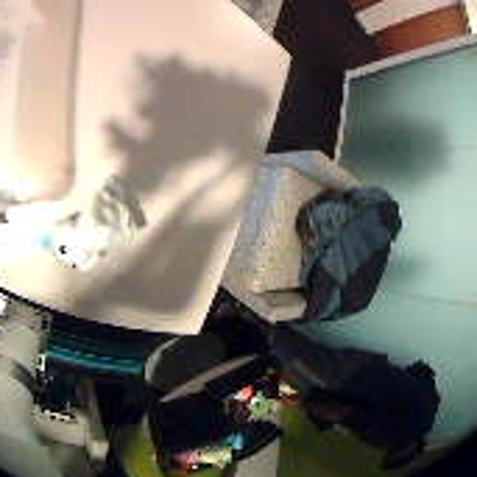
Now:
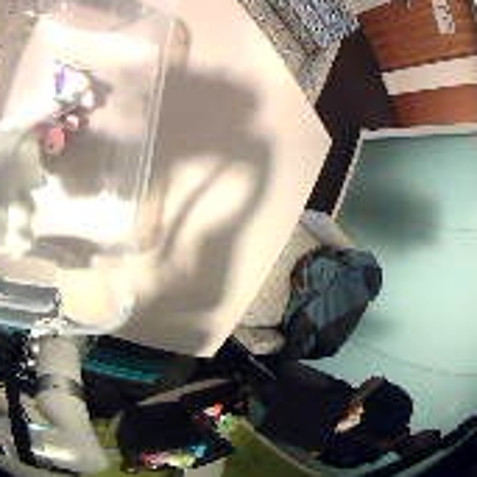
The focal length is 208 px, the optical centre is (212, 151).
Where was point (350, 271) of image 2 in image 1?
[362, 212]
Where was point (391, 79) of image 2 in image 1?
[366, 17]
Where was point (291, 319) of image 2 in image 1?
[309, 276]
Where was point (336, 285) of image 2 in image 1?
[349, 230]
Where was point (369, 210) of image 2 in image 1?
[371, 148]
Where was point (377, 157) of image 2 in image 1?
[368, 93]
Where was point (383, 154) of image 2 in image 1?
[373, 89]
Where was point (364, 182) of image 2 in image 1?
[359, 121]
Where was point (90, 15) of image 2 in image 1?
out of view
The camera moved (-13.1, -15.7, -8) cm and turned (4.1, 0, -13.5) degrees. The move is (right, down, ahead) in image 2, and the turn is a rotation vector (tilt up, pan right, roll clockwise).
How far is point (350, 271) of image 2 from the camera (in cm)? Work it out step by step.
Same point in image 1: (362, 212)
Lens distortion: too large to triangulate
Estimated depth ≈ 105.1 cm
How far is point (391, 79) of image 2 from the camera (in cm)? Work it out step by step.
Same point in image 1: (366, 17)
Lens distortion: too large to triangulate
Estimated depth ≈ 329.9 cm
